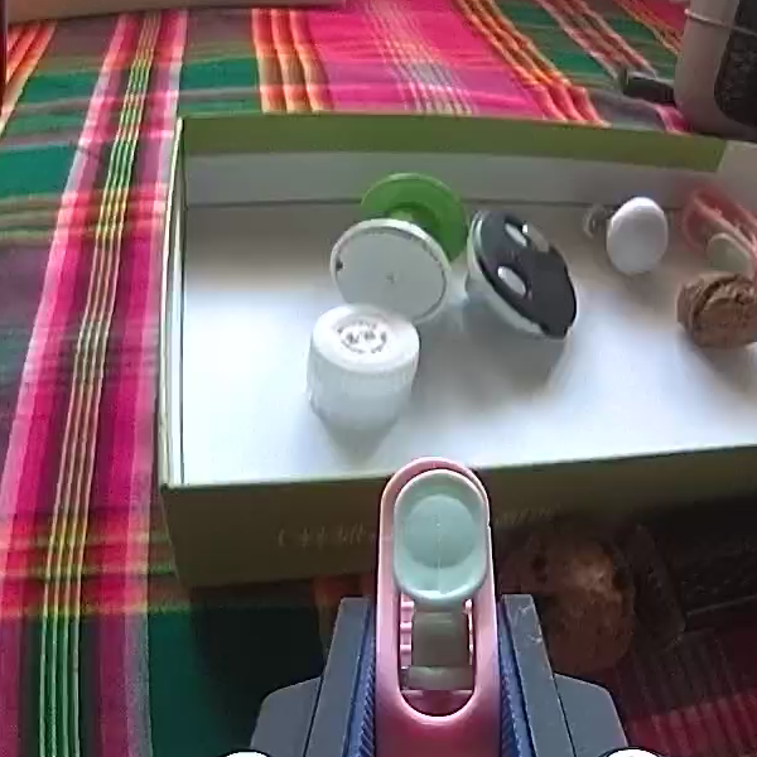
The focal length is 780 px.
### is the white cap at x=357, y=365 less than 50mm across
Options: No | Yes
Yes

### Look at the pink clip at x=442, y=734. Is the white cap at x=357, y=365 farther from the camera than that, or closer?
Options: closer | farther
farther

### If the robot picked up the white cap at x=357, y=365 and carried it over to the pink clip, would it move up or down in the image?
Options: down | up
down

